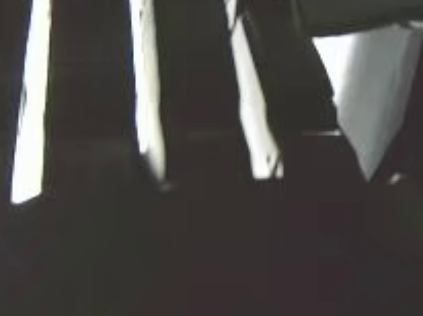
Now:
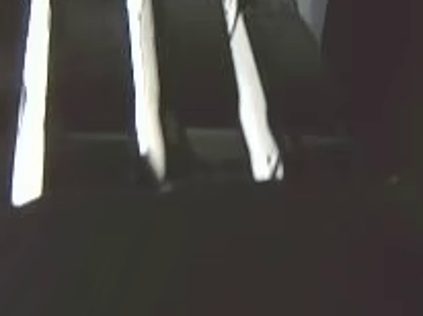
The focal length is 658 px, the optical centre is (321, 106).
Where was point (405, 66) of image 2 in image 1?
out of view
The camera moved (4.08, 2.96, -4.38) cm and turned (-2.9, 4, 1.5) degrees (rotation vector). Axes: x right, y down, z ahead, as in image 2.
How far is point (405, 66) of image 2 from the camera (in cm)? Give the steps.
Same point in image 1: out of view, so can't triangulate
Depth by eye ≈ 79.5 cm
